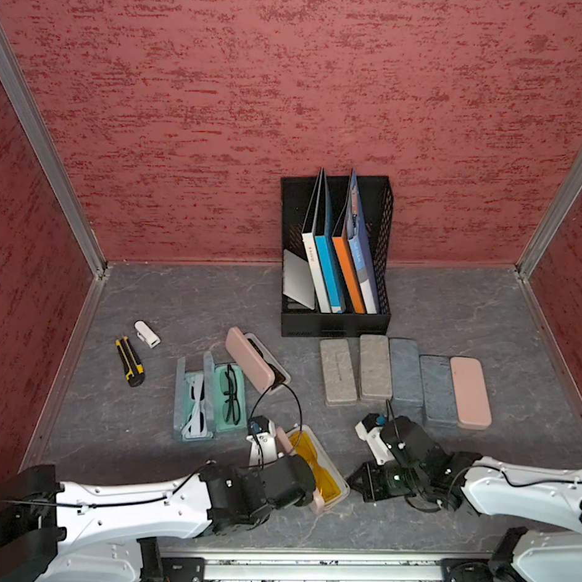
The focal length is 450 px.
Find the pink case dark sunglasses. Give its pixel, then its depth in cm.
(268, 377), 92.6 cm
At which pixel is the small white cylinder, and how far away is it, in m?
(145, 333), 1.053 m
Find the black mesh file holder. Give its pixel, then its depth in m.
(300, 319), 1.029 m
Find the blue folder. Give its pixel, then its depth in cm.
(368, 281), 94.7 cm
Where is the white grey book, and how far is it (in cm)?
(300, 282), 111.4 cm
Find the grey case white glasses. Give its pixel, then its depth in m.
(194, 391), 0.961 m
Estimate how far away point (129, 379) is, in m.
0.99
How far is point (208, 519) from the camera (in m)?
0.54
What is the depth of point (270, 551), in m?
0.80
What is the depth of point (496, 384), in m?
1.01
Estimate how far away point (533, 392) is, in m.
0.99
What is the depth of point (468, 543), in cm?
80.0
